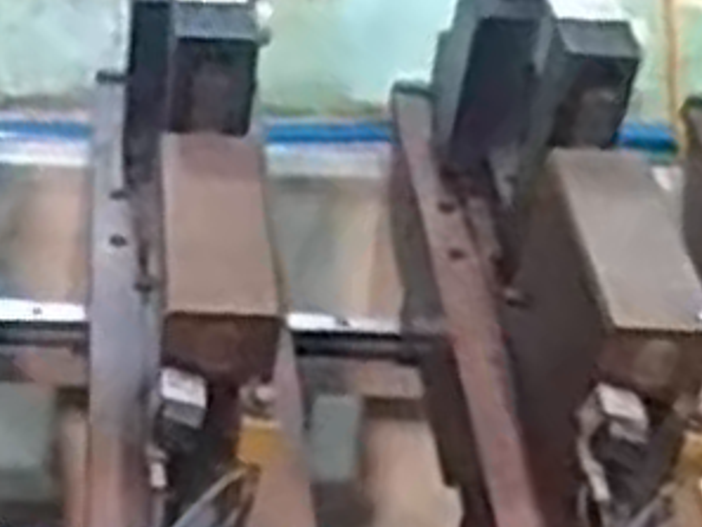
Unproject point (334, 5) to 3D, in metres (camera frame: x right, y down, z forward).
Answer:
(-0.031, -0.456, 2.932)

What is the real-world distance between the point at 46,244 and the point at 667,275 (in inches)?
22.27

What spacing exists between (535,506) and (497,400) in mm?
110

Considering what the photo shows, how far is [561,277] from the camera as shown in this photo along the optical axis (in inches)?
43.13

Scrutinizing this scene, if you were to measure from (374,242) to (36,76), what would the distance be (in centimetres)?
148.9

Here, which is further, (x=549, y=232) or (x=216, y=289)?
(x=549, y=232)

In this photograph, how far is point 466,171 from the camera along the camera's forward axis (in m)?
1.317

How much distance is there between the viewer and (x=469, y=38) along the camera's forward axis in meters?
1.293

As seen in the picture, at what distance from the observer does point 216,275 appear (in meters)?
0.956

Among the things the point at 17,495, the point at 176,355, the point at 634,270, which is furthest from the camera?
the point at 17,495

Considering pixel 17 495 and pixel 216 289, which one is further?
pixel 17 495

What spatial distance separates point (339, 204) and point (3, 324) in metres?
0.321

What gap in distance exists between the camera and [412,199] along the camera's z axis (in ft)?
4.320

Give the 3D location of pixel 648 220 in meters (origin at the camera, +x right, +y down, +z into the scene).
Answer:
(0.184, -0.026, 1.057)

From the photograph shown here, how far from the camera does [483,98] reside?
50.96 inches

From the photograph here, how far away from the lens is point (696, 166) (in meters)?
1.487

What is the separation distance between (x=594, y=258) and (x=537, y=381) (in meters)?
0.109

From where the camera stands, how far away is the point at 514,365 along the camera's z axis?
1126 mm

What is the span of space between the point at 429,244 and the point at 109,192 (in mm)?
249

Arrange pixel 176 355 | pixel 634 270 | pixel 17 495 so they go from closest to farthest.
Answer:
pixel 176 355 → pixel 634 270 → pixel 17 495

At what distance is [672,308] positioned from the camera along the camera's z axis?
100.2cm

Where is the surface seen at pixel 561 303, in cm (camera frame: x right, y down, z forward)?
(13.6, 2.7, 109.7)
